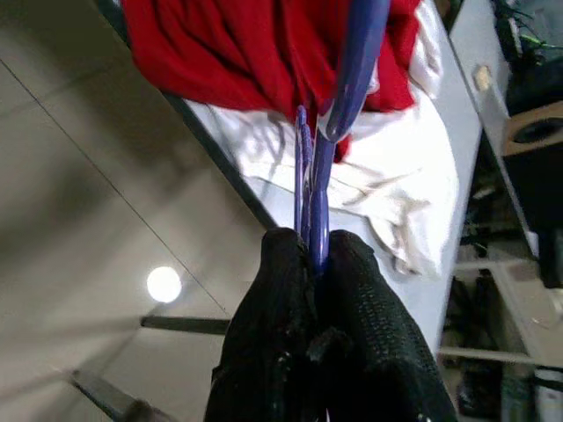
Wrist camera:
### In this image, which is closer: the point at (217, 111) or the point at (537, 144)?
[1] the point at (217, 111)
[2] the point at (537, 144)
[1]

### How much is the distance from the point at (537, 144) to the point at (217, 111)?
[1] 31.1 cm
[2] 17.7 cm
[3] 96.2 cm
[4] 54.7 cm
[3]

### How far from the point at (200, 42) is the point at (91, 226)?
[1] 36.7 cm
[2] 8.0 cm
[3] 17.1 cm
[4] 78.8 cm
[4]

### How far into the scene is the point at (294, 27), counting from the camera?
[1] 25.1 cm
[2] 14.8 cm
[1]

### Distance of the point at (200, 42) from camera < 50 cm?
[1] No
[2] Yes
[2]

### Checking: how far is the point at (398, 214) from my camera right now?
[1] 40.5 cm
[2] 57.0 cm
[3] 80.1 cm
[1]

